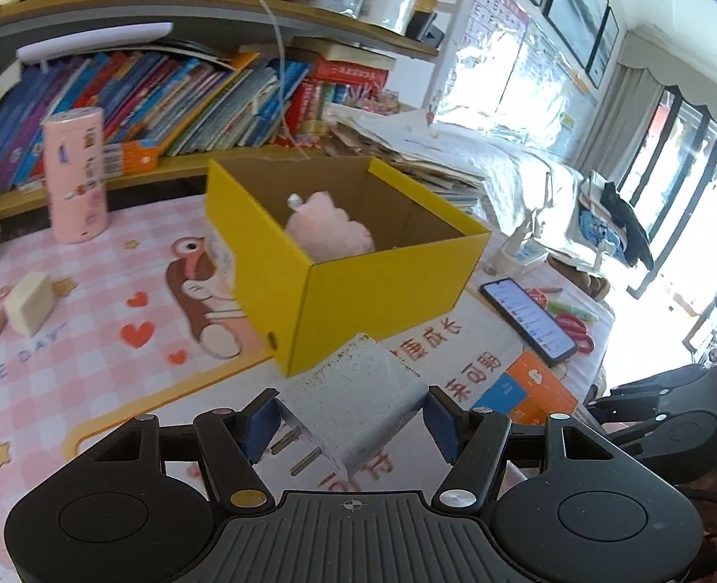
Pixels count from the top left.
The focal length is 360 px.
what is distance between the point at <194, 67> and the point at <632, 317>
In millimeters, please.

3311 mm.

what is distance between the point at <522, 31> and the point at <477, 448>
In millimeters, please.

1854 mm.

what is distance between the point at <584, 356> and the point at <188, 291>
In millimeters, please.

541 mm.

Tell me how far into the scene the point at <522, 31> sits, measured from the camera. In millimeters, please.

1211 mm.

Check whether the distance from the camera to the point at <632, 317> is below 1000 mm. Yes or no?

No.

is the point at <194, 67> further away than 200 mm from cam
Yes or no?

Yes.

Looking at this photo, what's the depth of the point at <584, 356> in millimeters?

455 mm.

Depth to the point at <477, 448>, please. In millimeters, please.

77 mm.

